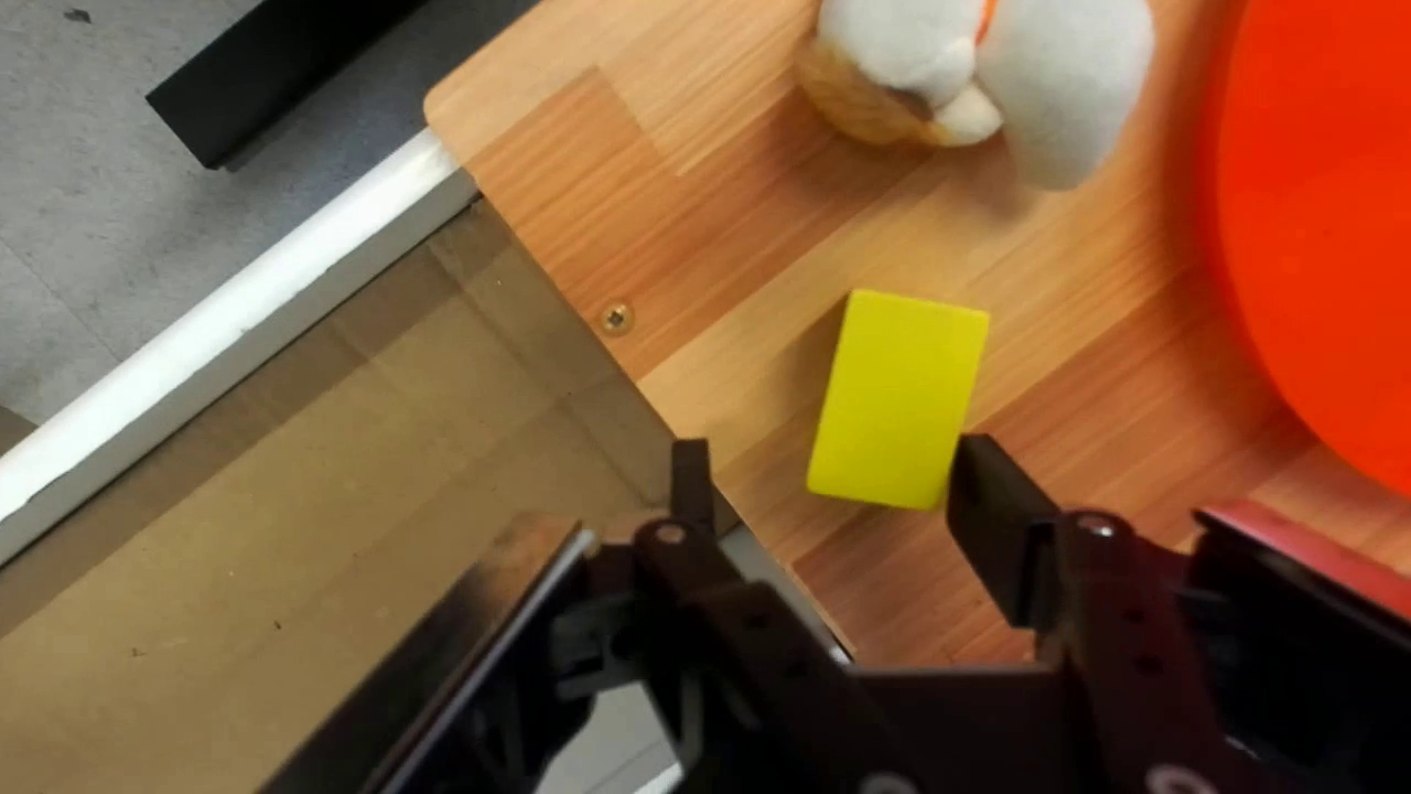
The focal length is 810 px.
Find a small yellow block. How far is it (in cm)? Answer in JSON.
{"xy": [908, 340], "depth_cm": 16.1}
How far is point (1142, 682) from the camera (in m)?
0.086
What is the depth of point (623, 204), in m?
0.172
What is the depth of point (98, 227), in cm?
69.0
